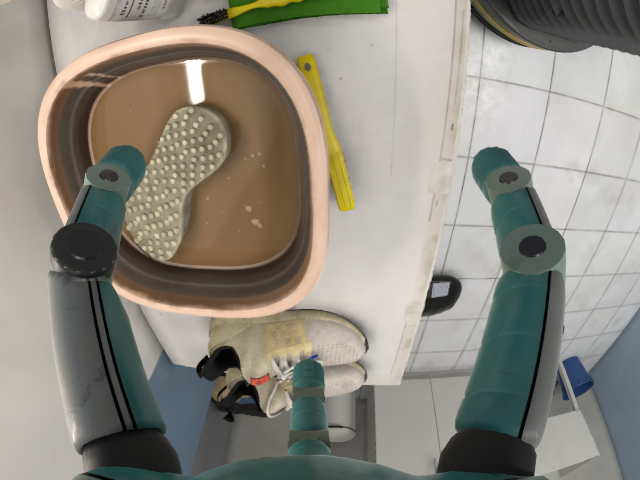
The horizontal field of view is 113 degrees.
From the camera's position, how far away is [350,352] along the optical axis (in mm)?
540

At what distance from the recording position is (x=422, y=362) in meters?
1.861

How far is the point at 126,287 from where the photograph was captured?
1.288 ft

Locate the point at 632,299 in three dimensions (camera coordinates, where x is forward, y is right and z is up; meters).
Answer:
(1.486, 2.181, -0.415)

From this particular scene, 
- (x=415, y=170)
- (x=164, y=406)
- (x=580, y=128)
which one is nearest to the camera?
(x=415, y=170)

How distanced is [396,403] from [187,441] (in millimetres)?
1325

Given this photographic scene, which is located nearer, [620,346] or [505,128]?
[505,128]

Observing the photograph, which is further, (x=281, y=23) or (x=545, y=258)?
(x=281, y=23)

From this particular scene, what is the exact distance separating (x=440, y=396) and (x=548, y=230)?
2.022m

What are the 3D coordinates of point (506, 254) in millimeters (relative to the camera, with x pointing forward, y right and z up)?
(70, 46, -4)

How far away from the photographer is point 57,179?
0.975 feet

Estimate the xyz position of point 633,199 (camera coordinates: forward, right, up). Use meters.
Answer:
(1.084, 1.585, 0.205)

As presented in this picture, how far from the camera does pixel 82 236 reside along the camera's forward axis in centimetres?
6.4

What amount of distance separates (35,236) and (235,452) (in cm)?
209.8

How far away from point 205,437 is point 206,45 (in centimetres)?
190.3

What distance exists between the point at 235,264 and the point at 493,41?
1.062 meters

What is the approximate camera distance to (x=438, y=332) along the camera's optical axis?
1.679 meters

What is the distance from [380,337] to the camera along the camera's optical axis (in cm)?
59.2

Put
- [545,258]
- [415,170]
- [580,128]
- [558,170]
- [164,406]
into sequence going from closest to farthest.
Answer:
1. [545,258]
2. [415,170]
3. [164,406]
4. [580,128]
5. [558,170]

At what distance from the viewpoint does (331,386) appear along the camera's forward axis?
0.601m

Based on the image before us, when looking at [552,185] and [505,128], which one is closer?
[505,128]

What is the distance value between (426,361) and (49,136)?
2.059 metres

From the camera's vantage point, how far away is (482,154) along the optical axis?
108 mm
